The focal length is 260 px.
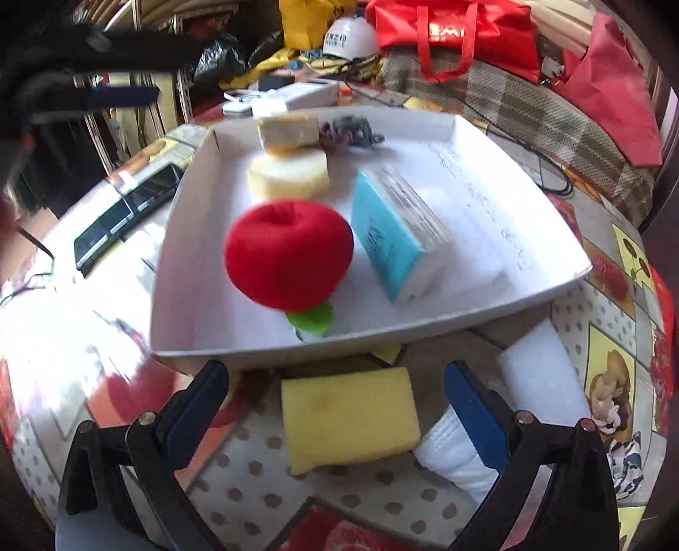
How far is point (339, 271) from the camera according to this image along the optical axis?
0.13 metres

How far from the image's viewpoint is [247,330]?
145mm

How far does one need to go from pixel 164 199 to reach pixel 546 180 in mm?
494

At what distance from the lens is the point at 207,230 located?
0.618 feet

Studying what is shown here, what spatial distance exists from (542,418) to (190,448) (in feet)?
0.57

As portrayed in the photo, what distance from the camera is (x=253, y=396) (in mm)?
128

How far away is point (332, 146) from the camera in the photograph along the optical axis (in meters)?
0.23

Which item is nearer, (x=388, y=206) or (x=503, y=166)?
(x=388, y=206)

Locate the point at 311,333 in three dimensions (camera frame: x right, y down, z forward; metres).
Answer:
(-0.014, 0.024, 0.133)

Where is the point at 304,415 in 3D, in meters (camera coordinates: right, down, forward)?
(-0.014, 0.053, 0.098)

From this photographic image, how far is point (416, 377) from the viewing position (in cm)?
13.5

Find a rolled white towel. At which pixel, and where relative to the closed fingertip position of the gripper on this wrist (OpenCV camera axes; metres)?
(452, 454), offset (0.049, 0.037, -0.040)

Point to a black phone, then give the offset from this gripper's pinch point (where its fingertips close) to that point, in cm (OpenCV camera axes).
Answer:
(127, 204), offset (-23.2, -12.8, 7.8)

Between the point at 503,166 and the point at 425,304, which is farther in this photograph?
the point at 503,166

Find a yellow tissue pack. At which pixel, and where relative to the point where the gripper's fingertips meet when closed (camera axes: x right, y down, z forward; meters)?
[289,129], offset (-0.042, -0.168, 0.059)

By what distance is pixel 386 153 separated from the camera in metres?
0.25

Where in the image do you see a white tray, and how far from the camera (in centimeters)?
[488,180], 23.0 centimeters

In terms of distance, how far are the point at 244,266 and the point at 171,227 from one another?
2.96 inches

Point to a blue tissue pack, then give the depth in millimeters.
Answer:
(393, 235), 133 millimeters

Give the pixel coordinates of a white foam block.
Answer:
(539, 377)

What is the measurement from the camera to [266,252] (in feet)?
0.38

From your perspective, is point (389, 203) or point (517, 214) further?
point (517, 214)

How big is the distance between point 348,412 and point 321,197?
16.3 cm
